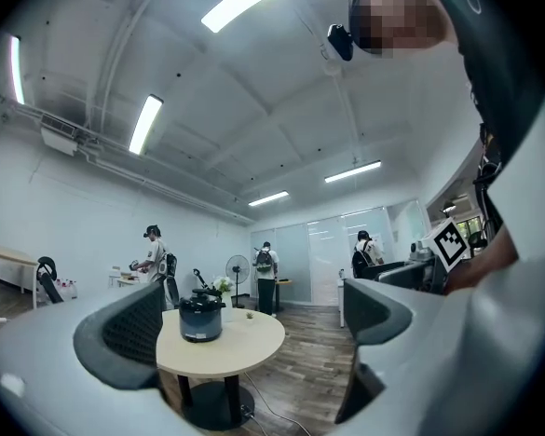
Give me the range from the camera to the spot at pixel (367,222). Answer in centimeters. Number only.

346.9

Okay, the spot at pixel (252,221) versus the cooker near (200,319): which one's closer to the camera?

cooker near (200,319)

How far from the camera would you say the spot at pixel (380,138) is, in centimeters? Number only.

269.4

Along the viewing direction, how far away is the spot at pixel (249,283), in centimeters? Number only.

495.3

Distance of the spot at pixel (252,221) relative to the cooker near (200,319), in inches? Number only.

183.6

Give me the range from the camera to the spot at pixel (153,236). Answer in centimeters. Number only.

196.4

